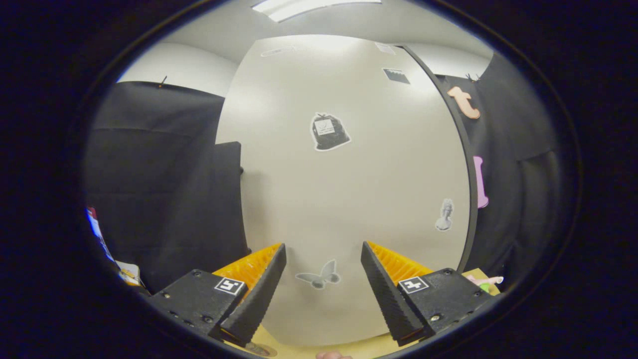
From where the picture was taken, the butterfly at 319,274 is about 14.4cm away.
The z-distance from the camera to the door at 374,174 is 16.2cm.
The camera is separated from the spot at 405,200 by 15.8cm.
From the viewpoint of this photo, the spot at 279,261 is 11.9cm away.
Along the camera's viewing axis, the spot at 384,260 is 10.4cm out.
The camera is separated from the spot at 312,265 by 14.5cm.
